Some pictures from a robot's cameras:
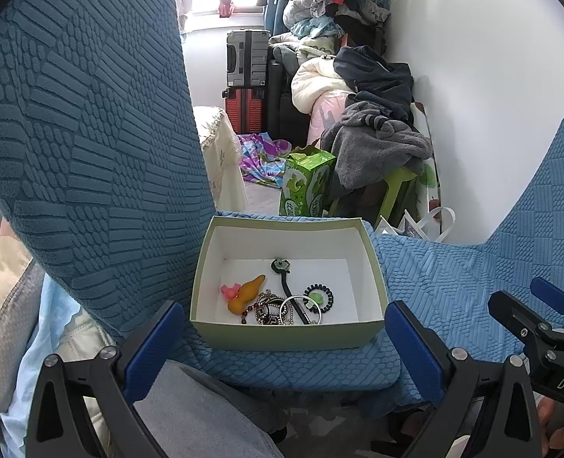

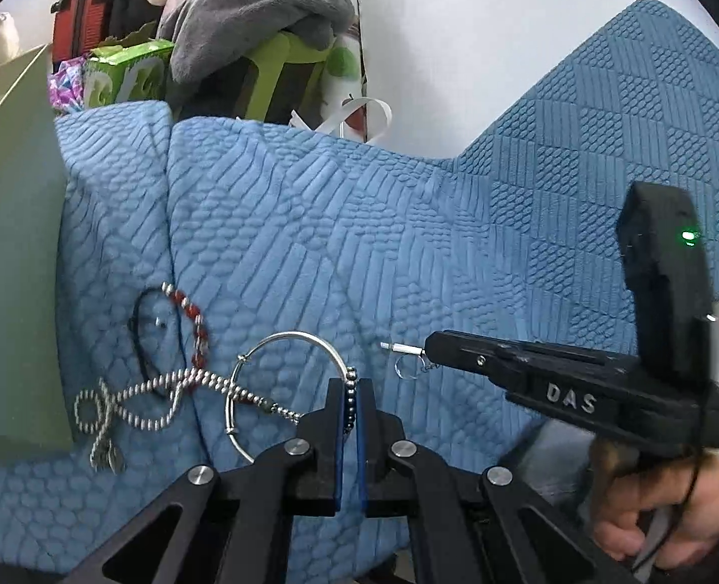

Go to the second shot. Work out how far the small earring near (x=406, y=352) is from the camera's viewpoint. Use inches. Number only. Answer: 8.0
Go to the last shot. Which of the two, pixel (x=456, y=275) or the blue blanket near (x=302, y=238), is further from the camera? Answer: pixel (x=456, y=275)
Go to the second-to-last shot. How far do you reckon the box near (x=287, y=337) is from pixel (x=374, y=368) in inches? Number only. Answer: 6.3
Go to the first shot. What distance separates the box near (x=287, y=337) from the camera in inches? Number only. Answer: 10.8
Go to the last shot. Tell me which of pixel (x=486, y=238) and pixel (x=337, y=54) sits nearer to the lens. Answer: pixel (x=486, y=238)
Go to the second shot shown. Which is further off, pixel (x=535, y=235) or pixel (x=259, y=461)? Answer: pixel (x=535, y=235)
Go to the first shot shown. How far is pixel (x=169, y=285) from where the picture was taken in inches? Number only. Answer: 12.4
